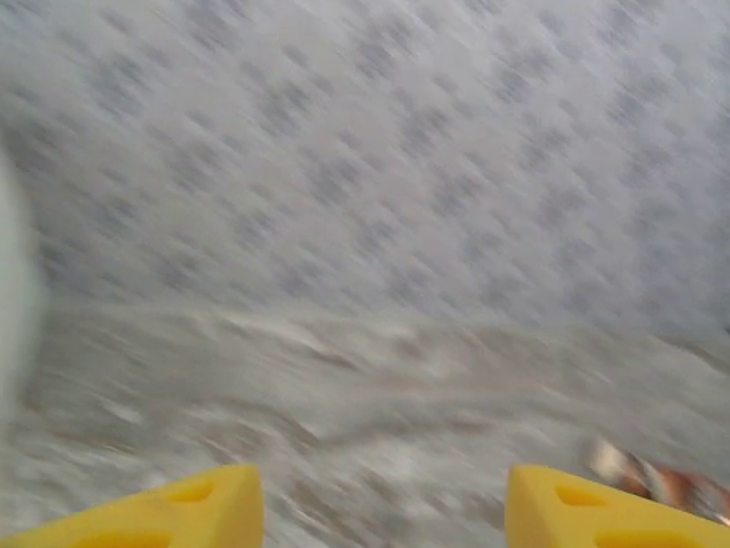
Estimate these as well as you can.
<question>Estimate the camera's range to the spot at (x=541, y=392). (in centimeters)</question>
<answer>66.1 cm</answer>
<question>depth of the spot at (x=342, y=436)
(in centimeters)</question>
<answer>55.6 cm</answer>
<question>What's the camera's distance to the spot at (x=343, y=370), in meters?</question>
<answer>0.604 m</answer>
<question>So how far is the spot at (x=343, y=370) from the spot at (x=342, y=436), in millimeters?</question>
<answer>70 mm</answer>
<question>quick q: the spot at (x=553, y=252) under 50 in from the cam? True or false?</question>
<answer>true</answer>
